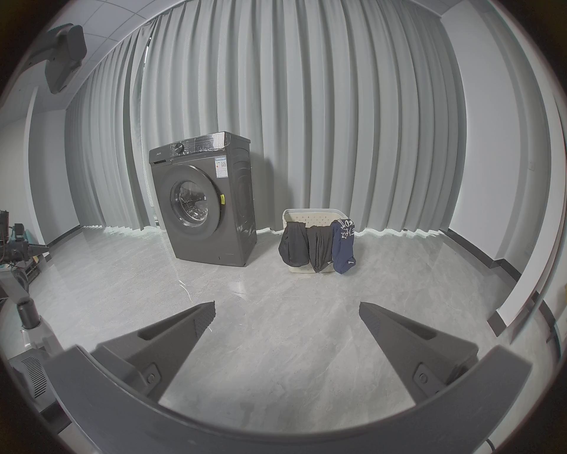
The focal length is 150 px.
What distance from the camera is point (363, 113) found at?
101.8cm

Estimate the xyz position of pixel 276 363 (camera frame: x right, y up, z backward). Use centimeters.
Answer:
(-2.6, -52.5, -46.8)

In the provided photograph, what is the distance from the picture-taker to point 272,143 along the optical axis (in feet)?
3.800

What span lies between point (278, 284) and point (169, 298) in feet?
2.179

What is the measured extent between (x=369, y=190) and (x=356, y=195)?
120mm

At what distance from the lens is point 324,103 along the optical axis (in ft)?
3.215

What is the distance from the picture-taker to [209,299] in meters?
0.753

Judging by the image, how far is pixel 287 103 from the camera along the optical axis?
106.8 cm

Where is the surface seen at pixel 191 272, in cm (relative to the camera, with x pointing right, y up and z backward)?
(-64.5, -32.0, -95.6)

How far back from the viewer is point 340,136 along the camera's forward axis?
3.693 feet

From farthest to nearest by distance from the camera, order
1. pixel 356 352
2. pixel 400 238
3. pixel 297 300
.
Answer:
pixel 400 238, pixel 297 300, pixel 356 352

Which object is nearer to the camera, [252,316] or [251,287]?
[252,316]

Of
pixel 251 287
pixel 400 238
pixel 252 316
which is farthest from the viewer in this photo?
pixel 400 238

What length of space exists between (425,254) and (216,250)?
1.683 metres

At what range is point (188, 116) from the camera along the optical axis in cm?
107.7

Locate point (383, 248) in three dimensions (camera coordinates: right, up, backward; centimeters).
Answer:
(85.8, -18.6, -118.1)

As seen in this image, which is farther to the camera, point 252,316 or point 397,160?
point 397,160

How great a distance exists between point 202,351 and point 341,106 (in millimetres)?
1792

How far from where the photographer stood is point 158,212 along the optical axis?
1.498 meters

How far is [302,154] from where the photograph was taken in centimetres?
117.3

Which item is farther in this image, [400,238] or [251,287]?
[400,238]

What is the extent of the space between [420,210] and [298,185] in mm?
1305

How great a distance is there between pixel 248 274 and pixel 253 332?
1.352ft
